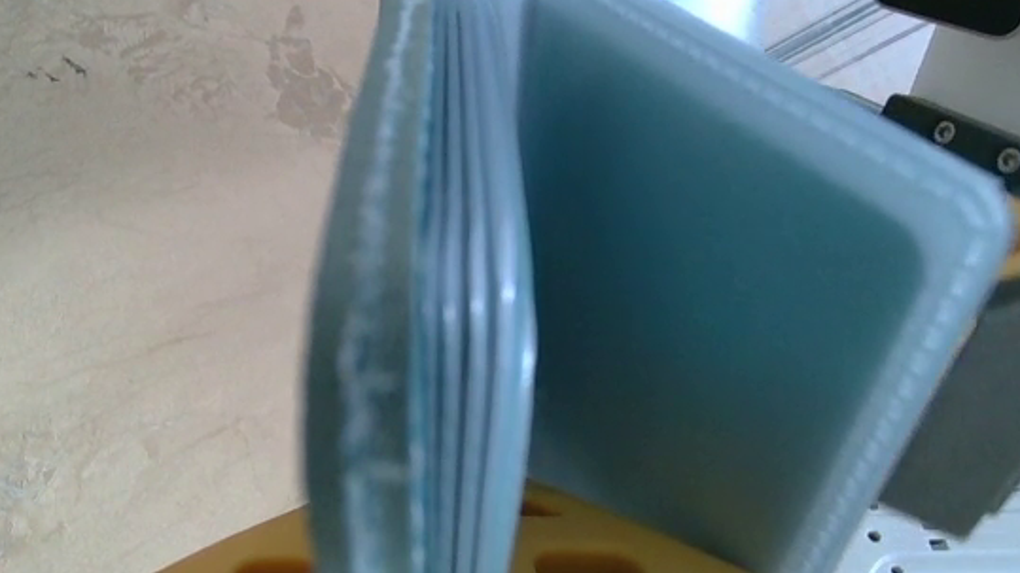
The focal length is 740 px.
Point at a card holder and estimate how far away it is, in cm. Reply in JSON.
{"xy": [737, 271], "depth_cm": 6.3}
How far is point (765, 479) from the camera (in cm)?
6.6
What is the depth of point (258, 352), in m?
0.364
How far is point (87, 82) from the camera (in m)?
0.352
